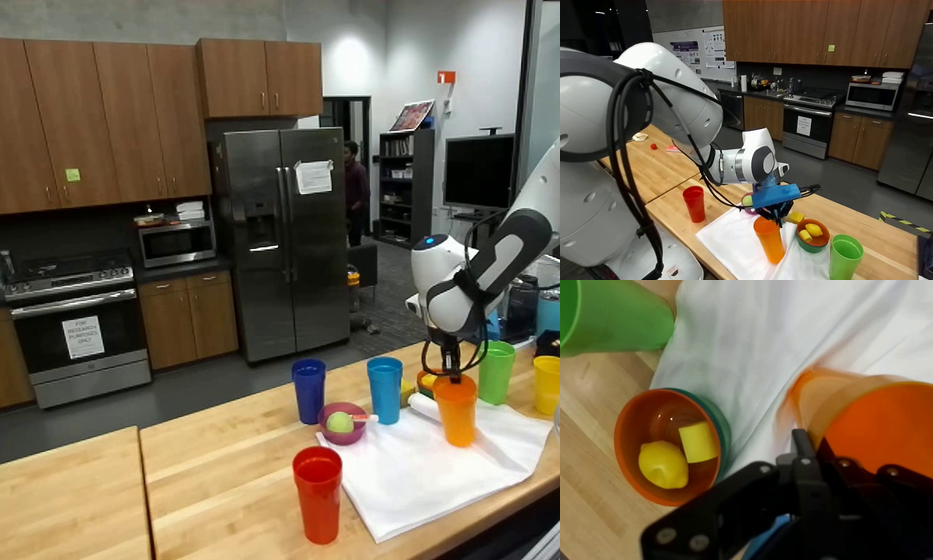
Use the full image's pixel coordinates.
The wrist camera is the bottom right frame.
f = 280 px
The orange bowl at column 663, row 418 is approximately 4.7 inches in width.
Of the lemon at column 663, row 465 and the orange cup at column 903, row 432, the shallower in depth is the orange cup.
From where the picture was taken, the orange bowl at column 663, row 418 is about 13.2 inches away.
